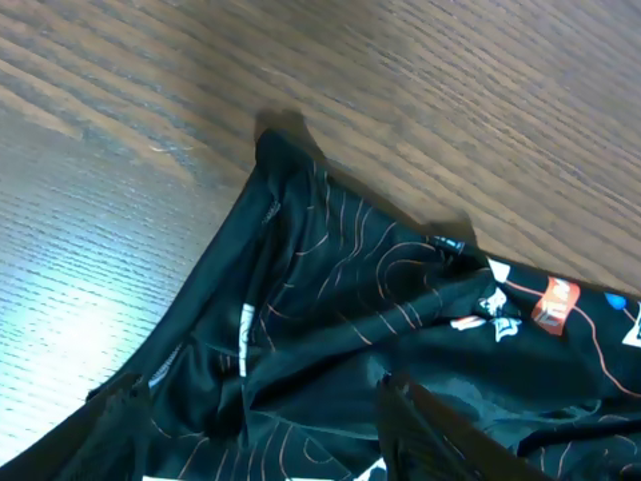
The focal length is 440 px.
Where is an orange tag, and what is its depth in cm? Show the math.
Position in the image: (552, 309)
Edge pixels: (544, 329), (566, 281)
Size in the image = √((566 − 544)² + (329 − 281)²) = 53 px
Physical size ≈ 3.5 cm
Depth = focal length × physical size ÷ size in the image = 440 × 3.5 ÷ 53 = 29.1 cm
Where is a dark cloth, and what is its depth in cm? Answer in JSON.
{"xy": [365, 299], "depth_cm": 24.2}
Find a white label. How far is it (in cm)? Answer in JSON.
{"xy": [247, 315], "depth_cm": 23.2}
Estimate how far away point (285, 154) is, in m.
0.232
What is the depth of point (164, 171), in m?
0.225
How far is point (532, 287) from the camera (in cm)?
27.7
